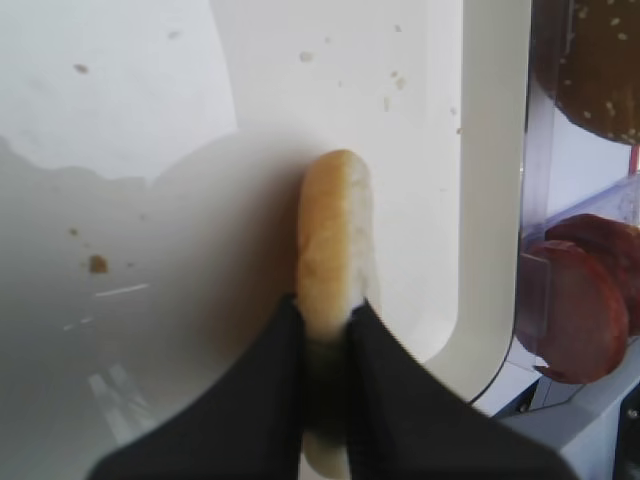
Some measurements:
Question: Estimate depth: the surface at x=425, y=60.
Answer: Estimated at 7.3 inches.

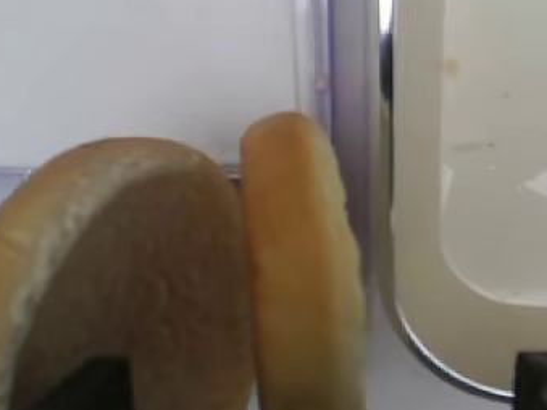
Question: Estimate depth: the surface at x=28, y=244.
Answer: Estimated at 4.7 inches.

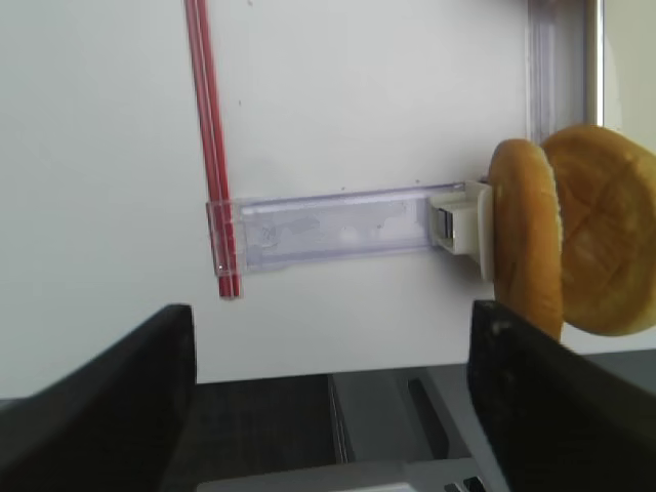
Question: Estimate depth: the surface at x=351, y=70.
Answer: Estimated at 9.8 inches.

